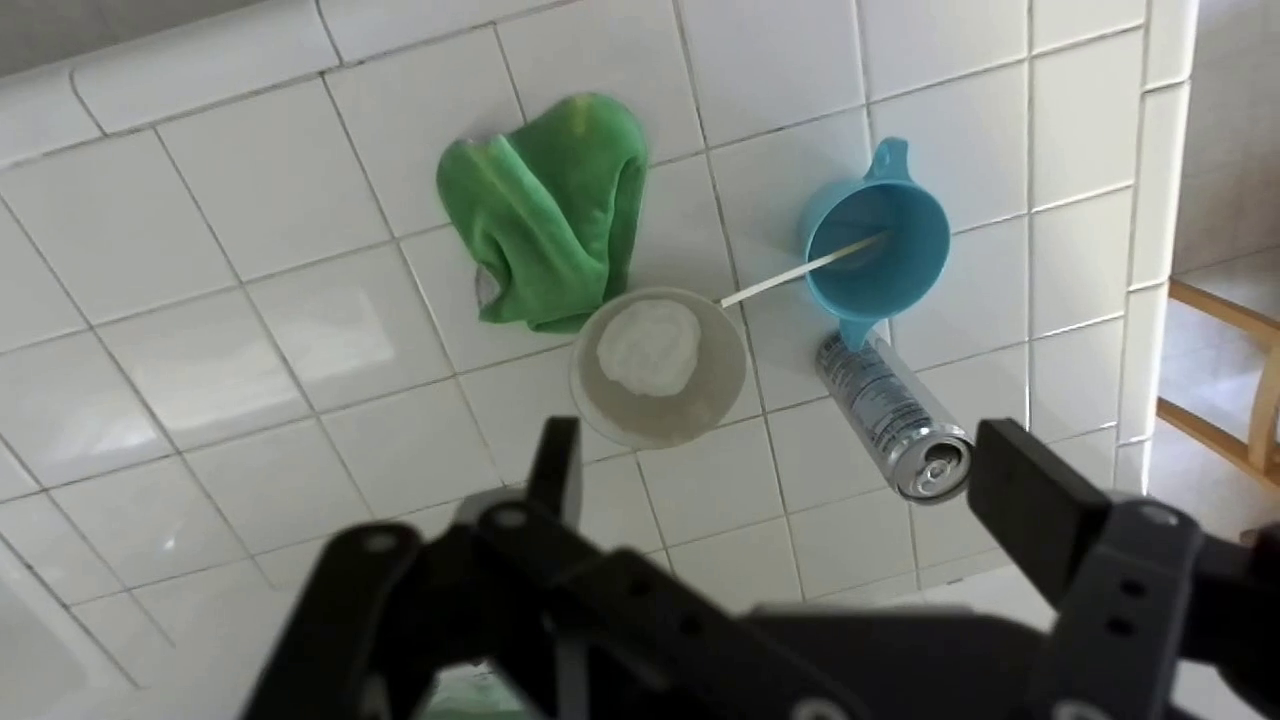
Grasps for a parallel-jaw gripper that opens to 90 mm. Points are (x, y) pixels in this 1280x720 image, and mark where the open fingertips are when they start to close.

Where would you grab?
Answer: [[799, 303], [837, 266]]

